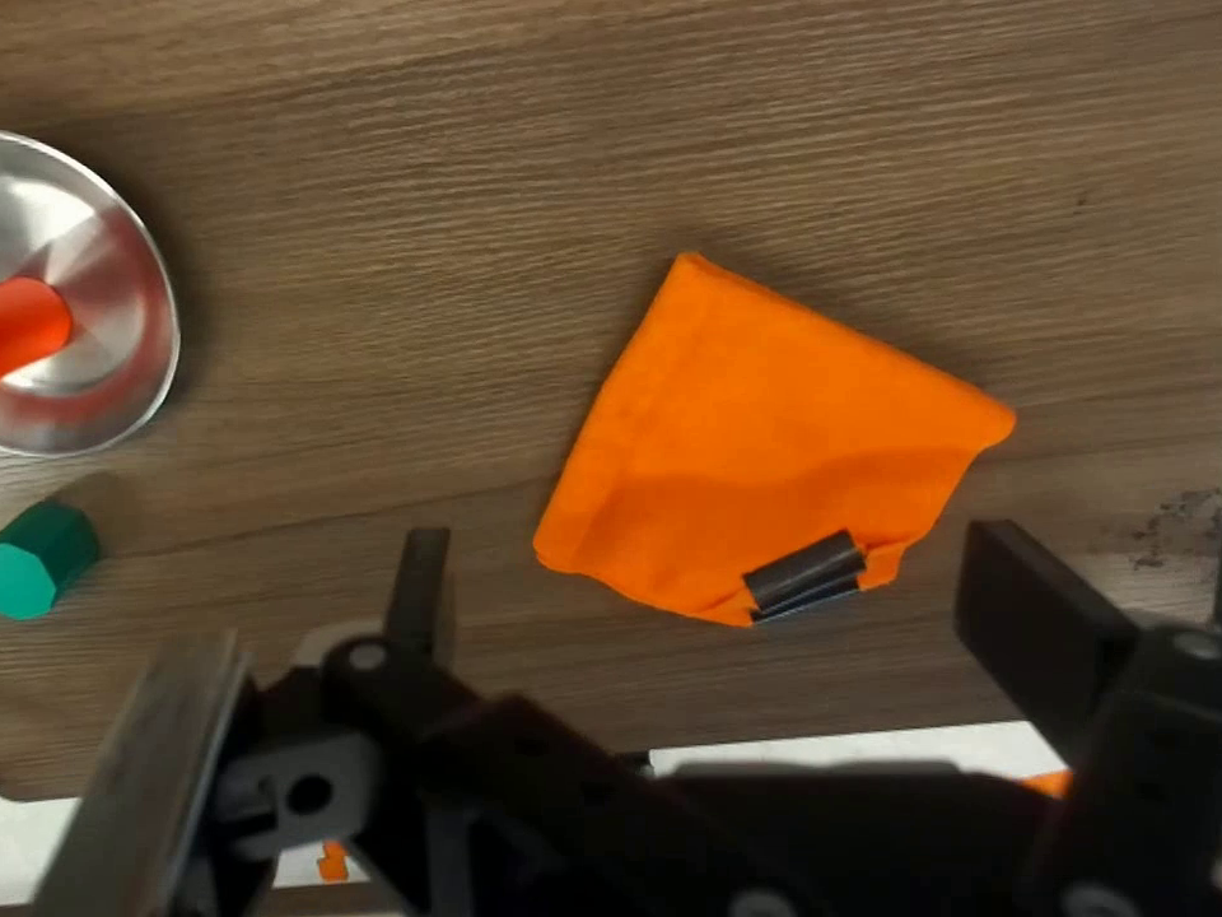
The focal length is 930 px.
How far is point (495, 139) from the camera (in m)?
0.366
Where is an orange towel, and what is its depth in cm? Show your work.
Location: (773, 437)
Edges: (597, 398), (906, 546)
Span in the image = √((906 − 597)² + (546 − 398)²) = 343 px
Physical span ≈ 14.1 cm
Distance = focal length × physical span / span in the image = 930 × 14.1 / 343 = 38.2 cm
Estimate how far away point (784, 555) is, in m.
0.394
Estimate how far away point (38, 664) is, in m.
0.502
